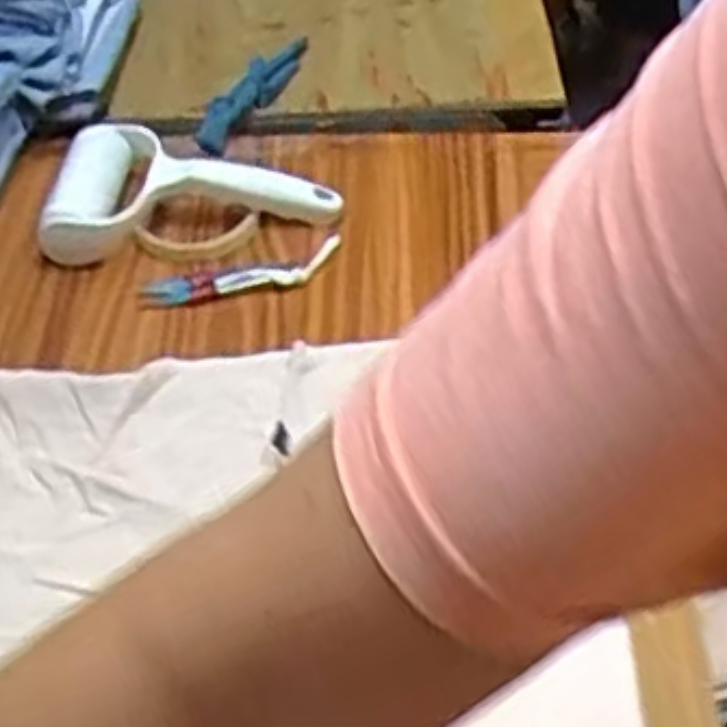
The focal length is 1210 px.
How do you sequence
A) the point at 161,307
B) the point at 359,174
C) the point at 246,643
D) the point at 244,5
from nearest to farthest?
the point at 246,643, the point at 161,307, the point at 359,174, the point at 244,5

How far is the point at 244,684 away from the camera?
289 mm

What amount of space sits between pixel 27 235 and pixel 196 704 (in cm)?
60.3

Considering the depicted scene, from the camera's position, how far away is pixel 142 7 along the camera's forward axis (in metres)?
1.03

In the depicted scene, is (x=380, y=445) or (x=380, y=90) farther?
(x=380, y=90)

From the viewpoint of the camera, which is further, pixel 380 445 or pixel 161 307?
pixel 161 307

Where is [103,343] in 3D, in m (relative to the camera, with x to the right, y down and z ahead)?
(-0.161, -0.013, 0.756)

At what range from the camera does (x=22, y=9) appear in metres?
0.86

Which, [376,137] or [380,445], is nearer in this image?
[380,445]

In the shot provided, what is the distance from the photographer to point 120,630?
0.30m

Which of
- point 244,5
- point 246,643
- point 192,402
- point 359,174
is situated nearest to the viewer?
point 246,643

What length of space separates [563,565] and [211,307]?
0.53 meters

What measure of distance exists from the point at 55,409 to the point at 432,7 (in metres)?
0.55

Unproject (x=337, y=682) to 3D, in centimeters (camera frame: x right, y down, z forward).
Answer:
(-0.6, 7.3, 28.5)

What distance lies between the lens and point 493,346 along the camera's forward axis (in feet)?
0.85

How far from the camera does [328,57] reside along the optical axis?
987 millimetres

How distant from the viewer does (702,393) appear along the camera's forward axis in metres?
0.24

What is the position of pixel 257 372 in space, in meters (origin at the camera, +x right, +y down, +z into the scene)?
(-0.062, 0.005, 0.715)

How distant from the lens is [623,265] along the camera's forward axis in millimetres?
244

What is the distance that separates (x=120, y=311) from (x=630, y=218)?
579mm

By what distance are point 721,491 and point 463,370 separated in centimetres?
6.1

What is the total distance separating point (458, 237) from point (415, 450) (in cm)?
57.1

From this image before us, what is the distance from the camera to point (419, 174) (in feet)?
2.86
